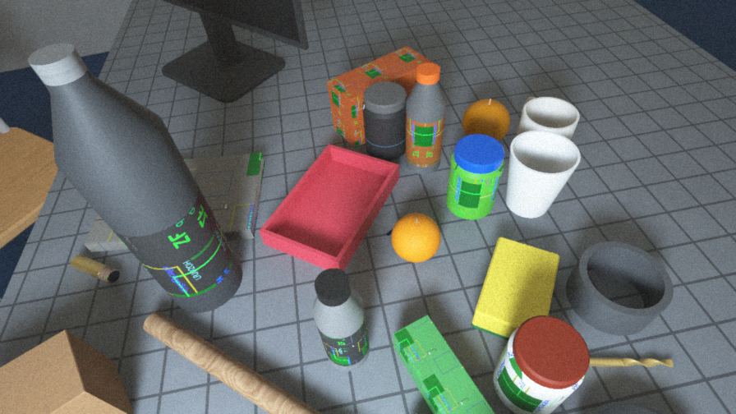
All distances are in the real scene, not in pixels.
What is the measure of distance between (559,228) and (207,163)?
1.708ft

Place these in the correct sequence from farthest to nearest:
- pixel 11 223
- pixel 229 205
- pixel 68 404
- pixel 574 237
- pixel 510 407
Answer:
pixel 11 223, pixel 229 205, pixel 574 237, pixel 510 407, pixel 68 404

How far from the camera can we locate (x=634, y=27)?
34.15 inches

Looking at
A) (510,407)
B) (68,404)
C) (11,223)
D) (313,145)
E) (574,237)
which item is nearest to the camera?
(68,404)

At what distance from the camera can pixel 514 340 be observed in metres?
0.356

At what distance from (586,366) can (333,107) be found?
49.6 cm

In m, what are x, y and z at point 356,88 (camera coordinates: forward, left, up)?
(0.620, 0.017, 0.178)

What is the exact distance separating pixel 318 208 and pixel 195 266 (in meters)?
0.199

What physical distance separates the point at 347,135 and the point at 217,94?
28.5 cm

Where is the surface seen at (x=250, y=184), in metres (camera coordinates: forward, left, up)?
(0.606, 0.172, 0.033)

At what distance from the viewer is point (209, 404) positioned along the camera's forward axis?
428mm

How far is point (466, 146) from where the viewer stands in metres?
0.507

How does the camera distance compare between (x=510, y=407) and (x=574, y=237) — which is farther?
(x=574, y=237)

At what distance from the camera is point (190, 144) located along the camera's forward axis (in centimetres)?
70.3

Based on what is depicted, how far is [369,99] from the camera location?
578 mm

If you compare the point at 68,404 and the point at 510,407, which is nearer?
the point at 68,404

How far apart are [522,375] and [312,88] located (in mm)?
622

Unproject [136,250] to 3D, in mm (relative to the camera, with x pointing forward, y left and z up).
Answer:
(400, 224, -43)

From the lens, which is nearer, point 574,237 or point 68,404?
point 68,404

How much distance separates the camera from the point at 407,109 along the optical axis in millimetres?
557

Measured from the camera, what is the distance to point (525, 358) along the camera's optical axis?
0.342 metres

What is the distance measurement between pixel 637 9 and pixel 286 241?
3.079ft

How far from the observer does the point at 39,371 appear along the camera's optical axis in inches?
14.53
